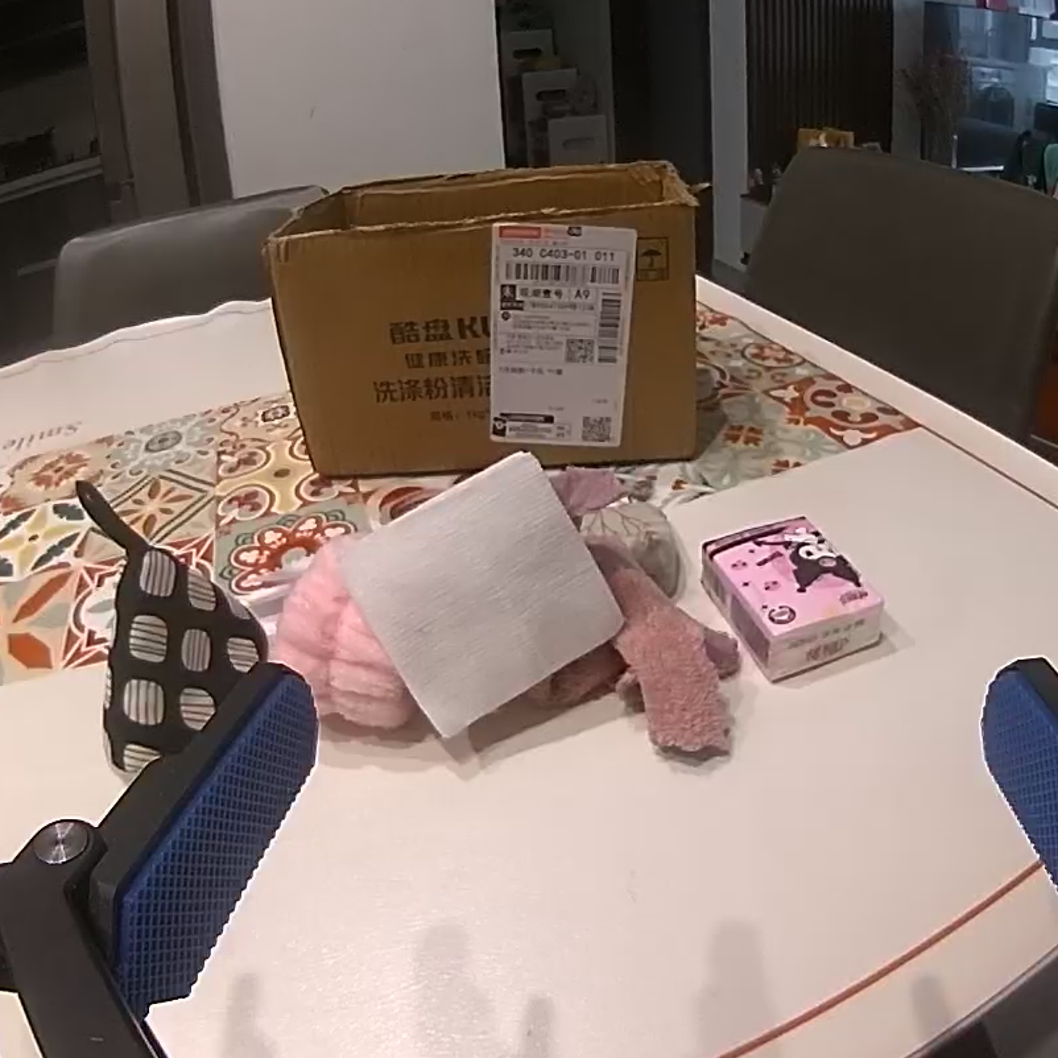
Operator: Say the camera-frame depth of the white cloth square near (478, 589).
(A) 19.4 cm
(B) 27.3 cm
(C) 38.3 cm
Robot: (B)
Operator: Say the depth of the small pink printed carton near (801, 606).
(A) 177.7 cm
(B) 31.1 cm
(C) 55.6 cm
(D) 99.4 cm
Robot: (B)
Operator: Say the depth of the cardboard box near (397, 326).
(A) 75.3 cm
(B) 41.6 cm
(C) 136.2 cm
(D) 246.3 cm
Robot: (B)
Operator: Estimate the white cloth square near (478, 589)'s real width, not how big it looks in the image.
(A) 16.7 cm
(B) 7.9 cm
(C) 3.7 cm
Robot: (B)
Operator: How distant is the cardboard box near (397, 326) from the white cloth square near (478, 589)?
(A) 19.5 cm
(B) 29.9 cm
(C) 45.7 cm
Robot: (A)
